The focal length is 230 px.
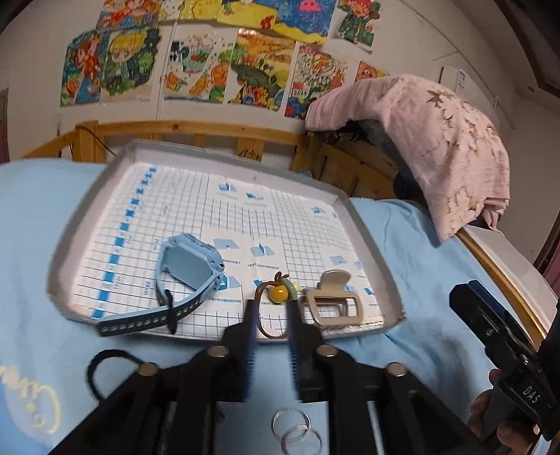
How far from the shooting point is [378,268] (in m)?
0.285

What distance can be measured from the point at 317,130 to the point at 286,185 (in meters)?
0.617

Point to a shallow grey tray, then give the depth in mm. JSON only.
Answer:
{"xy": [380, 257], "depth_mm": 288}

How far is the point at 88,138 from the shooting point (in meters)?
0.662

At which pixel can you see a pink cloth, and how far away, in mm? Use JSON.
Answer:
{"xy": [444, 137], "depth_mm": 378}

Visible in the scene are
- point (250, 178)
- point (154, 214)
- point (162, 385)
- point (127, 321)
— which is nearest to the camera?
point (162, 385)

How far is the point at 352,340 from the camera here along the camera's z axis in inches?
8.26

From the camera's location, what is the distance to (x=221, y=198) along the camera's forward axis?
0.940 feet

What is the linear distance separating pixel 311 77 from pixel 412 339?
41.66 inches

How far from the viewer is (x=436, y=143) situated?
1.276ft

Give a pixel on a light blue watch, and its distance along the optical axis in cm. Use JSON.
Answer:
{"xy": [189, 268], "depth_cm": 16.6}

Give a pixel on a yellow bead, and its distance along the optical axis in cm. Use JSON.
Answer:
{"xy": [278, 293], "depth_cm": 20.4}

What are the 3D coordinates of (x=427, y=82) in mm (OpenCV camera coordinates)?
(390, -395, 428)

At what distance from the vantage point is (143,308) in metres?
0.157

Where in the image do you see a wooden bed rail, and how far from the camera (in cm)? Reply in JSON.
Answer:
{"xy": [208, 132], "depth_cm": 88.0}

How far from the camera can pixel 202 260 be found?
167 mm

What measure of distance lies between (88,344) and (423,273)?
40.9 cm

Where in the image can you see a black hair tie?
(103,366)

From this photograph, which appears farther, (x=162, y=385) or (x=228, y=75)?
(x=228, y=75)

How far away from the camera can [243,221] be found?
27.4 centimetres

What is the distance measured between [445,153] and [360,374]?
19.44 inches

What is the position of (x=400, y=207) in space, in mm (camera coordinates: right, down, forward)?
(254, -48, 443)

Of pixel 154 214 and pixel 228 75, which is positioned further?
pixel 228 75
